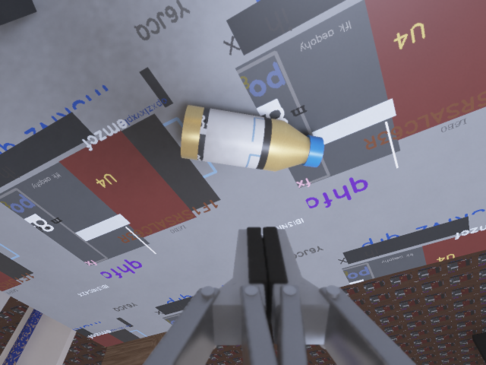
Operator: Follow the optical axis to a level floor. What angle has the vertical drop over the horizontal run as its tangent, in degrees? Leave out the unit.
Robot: 51
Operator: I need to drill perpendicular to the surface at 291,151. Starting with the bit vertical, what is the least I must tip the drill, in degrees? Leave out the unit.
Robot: 33
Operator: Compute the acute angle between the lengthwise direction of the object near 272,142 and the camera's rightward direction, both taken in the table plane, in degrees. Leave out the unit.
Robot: 10
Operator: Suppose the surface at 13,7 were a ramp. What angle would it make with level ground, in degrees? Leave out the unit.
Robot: 90
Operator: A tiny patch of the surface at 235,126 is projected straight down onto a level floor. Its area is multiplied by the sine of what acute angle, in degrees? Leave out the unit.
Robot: 32
